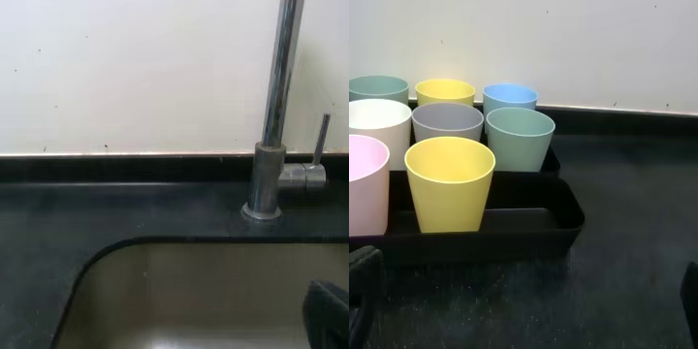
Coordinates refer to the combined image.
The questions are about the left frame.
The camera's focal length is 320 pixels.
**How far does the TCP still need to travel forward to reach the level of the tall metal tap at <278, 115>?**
28.4 cm

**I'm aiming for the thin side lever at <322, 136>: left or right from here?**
right

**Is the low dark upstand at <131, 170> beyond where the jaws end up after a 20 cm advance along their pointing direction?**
yes

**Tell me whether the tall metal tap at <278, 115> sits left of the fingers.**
no

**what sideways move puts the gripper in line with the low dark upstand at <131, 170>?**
3.6 cm to the left

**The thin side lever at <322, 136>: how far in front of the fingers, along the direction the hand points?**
30.3 cm

